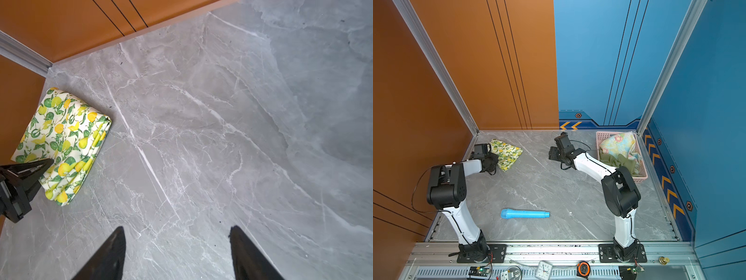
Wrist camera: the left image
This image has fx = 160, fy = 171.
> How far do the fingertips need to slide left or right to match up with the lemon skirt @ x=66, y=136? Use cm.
23.0 cm left
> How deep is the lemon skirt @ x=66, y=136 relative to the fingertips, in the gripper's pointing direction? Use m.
0.253 m
